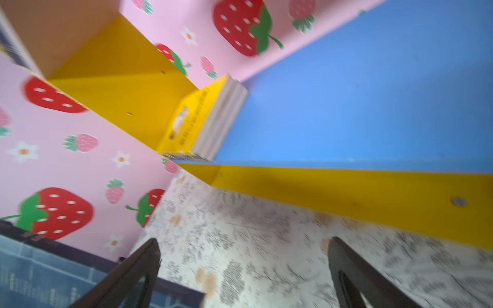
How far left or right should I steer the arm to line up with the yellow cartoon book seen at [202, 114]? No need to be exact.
left: 6 centimeters
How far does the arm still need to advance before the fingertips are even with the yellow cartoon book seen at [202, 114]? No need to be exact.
22 centimeters
